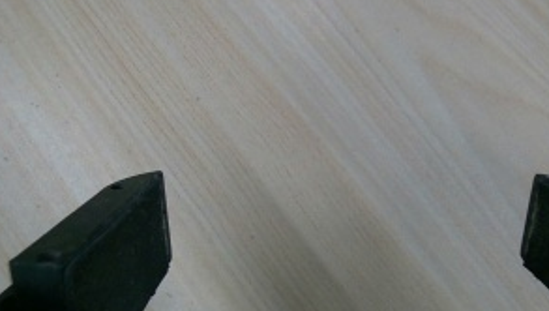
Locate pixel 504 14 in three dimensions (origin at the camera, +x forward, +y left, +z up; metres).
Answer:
(0.156, -0.092, 0.057)

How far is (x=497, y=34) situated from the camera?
6.07 inches

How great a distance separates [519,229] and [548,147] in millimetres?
34

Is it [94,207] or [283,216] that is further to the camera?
[283,216]

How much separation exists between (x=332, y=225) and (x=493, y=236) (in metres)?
0.058

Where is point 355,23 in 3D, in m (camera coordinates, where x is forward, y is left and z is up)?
(0.157, -0.032, 0.051)

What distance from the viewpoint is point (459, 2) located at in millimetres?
157

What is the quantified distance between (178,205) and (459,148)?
0.103m

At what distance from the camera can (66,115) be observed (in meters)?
0.153

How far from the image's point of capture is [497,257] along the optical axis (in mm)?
136

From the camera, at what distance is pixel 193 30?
0.520 ft

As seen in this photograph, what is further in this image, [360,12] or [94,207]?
[360,12]

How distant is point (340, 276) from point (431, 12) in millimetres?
108

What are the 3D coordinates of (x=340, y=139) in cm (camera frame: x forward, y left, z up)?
(14.8, -2.4, 0.6)

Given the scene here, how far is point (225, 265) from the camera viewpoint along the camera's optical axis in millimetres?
140

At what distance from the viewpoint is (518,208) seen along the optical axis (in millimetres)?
140

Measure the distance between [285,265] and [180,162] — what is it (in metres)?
0.052

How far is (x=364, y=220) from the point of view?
0.463ft

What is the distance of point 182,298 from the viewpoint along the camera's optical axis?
13.8 centimetres

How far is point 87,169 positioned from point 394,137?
11.0 cm
